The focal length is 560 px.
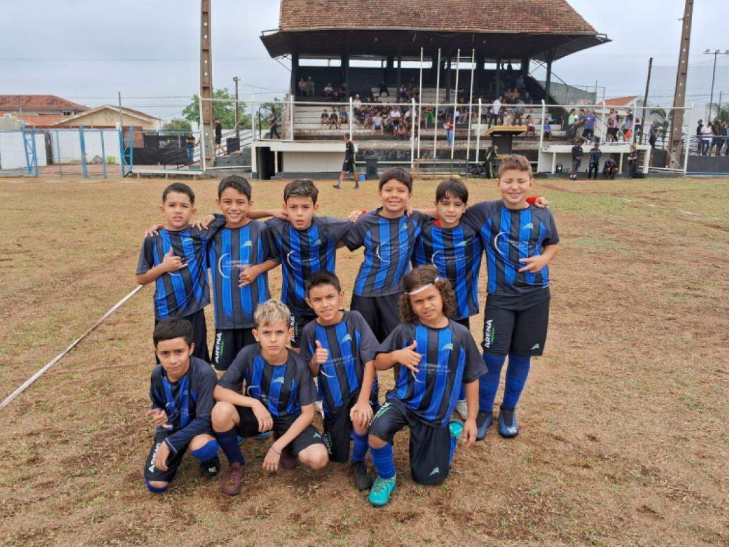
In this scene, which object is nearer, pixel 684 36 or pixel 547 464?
pixel 547 464

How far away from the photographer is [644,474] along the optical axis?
3.08 meters

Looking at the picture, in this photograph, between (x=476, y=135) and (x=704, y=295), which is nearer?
(x=704, y=295)

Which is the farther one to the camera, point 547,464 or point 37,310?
point 37,310

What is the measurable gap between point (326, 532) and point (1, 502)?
1.66 m

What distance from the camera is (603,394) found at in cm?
404

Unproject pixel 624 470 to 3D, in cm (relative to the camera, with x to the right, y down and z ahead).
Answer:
(143, 108, 312)

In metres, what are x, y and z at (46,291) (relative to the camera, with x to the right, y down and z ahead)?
(-3.79, 0.22, 6.54)

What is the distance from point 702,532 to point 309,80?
28.0 meters

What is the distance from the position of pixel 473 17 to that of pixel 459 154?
28.7 feet

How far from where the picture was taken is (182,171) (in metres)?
23.3

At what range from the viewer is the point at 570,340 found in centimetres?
513

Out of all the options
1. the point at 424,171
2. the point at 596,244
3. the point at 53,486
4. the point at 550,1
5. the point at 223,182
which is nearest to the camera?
the point at 53,486

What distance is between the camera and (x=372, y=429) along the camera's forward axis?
291cm

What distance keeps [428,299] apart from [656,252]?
730 centimetres

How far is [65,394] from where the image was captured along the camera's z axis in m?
3.95

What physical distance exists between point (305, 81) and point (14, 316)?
25044mm

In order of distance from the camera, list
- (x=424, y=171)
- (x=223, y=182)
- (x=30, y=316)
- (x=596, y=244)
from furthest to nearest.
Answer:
(x=424, y=171)
(x=596, y=244)
(x=30, y=316)
(x=223, y=182)

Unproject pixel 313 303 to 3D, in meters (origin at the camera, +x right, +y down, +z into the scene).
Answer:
(-0.29, 0.17, 3.15)

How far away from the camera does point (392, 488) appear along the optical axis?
2.93 metres

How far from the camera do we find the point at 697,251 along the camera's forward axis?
29.2 feet

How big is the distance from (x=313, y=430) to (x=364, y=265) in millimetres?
1111

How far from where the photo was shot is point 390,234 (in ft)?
11.9
